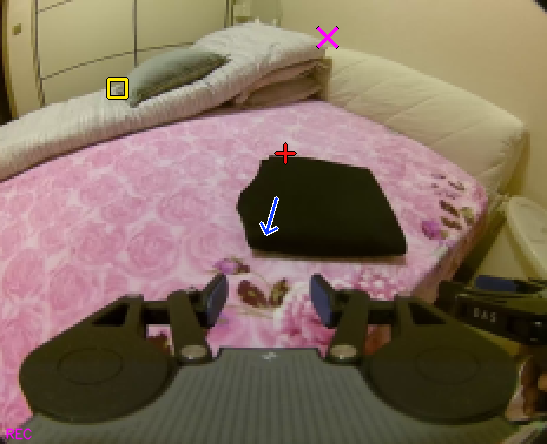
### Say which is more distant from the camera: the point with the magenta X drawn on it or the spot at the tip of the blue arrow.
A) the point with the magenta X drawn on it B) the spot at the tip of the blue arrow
A

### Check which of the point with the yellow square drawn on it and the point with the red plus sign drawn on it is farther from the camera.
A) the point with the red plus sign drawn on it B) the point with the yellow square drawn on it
B

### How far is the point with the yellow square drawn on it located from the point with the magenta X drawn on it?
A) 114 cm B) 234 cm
A

